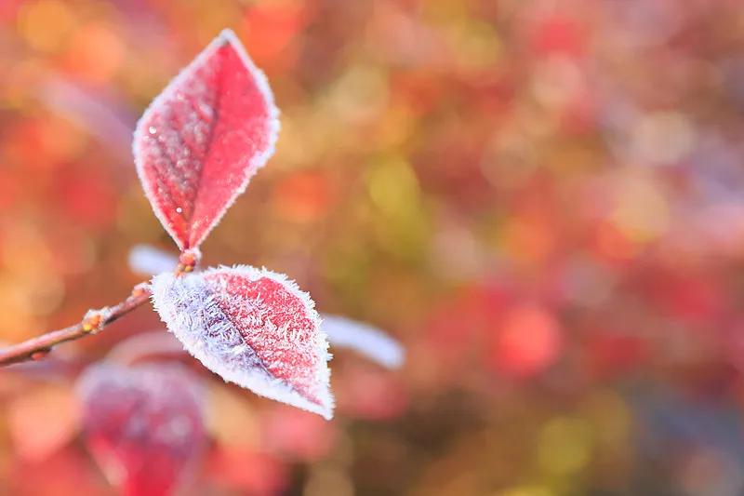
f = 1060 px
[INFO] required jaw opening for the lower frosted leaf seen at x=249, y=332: 0.016m
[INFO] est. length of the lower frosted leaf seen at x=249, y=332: 0.029m
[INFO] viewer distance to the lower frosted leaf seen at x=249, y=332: 0.147m
